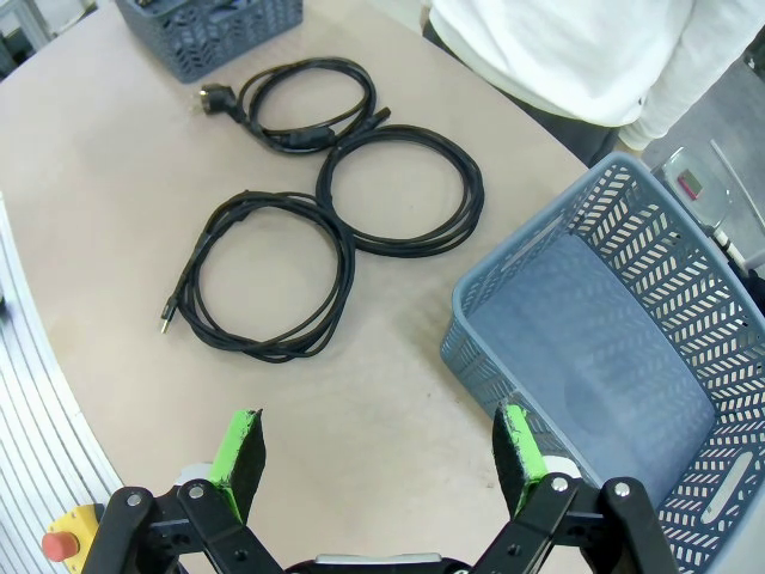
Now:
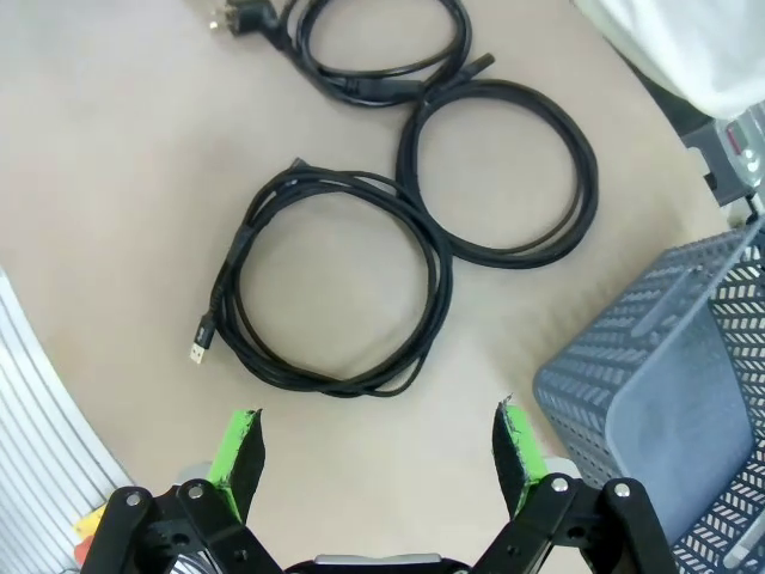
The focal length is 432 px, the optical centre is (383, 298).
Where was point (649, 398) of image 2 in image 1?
[567, 362]
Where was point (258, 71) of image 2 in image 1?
[223, 138]
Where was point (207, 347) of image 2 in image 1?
[169, 319]
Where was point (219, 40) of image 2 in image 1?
[197, 119]
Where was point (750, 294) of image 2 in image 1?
[641, 244]
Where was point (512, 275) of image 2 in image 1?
[411, 262]
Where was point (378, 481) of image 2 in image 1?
[304, 439]
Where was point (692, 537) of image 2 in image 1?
[664, 511]
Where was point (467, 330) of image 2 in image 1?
[376, 305]
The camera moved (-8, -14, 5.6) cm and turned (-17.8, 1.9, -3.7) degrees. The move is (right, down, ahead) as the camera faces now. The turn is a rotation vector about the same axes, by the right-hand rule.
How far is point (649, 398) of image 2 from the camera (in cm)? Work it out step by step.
In image 1: (567, 362)
Lens distortion: too large to triangulate
Depth ≈ 33.1 cm
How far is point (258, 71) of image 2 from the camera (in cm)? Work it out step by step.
In image 1: (223, 138)
Lens distortion: too large to triangulate
Depth ≈ 31.1 cm
